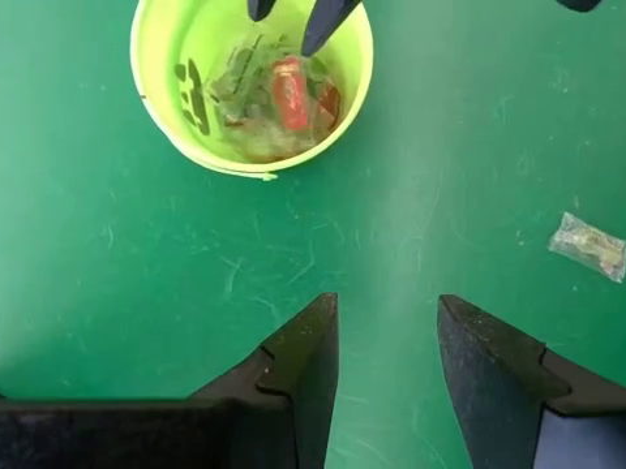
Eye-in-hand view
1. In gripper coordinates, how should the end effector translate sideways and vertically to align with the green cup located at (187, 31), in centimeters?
Left 12.8 centimeters; up 9.2 centimeters
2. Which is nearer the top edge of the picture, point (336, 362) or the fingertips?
The fingertips
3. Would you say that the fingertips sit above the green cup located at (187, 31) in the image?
No
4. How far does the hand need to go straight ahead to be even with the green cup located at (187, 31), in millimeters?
234 millimeters
